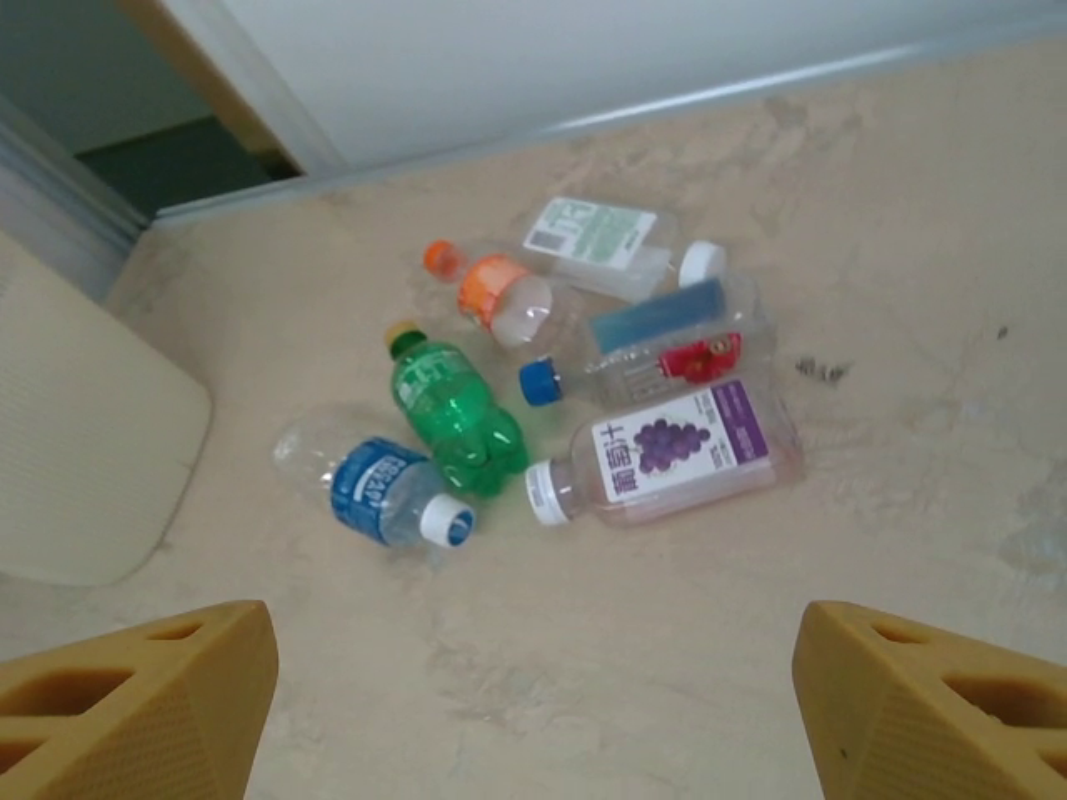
Prompt: Judging by the image, how wide do you think the green bottle at column 472, row 437 is?
Response: roughly 57 millimeters

Prompt: How wide is the white cap at column 445, row 524, so I know how far to open the claw?
Response: roughly 34 millimeters

